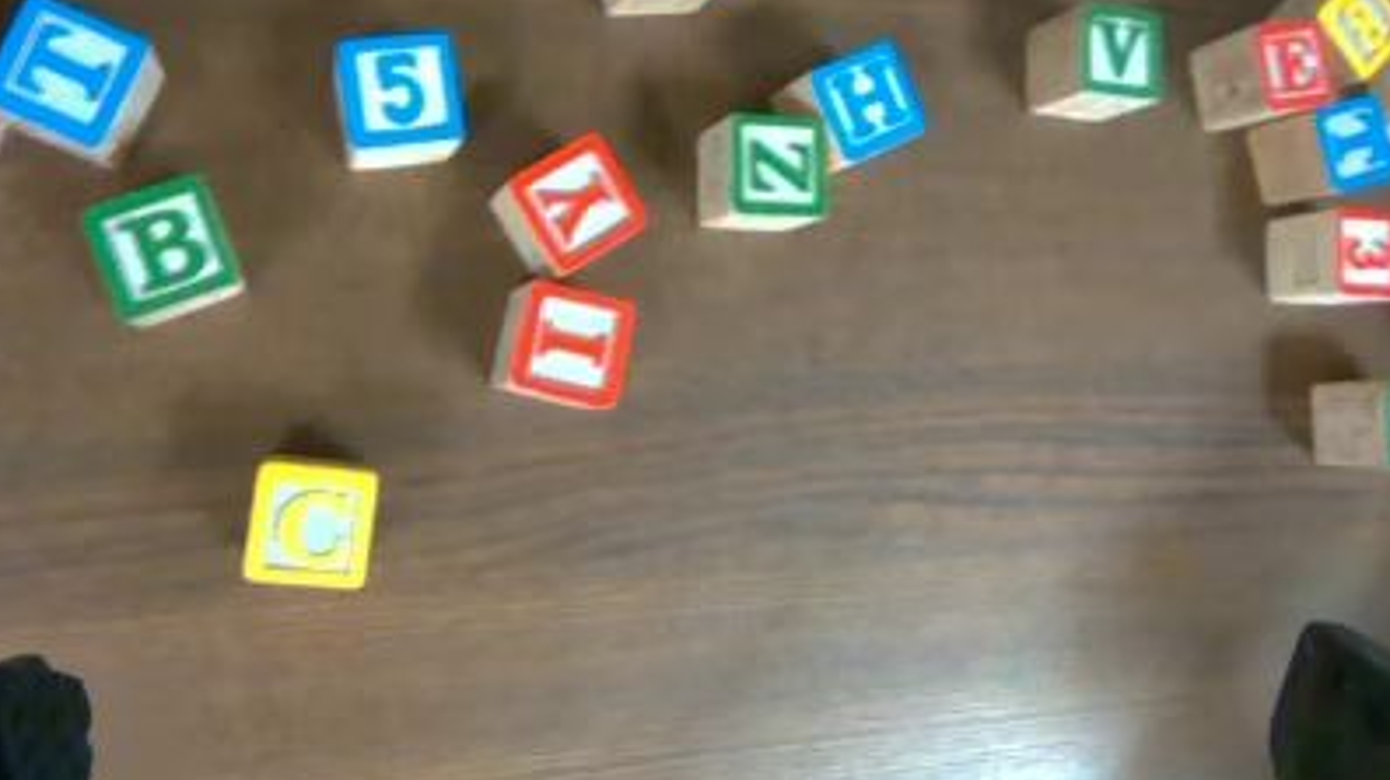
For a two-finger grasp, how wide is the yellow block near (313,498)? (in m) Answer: I'd put it at 0.030 m.
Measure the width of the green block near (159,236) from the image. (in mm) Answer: 31 mm or so.
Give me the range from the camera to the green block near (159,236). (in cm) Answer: 28.4 cm or so.
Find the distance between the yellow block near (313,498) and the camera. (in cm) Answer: Somewhere near 29.1 cm.
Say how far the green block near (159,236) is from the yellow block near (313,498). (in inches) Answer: It's about 3.0 in.
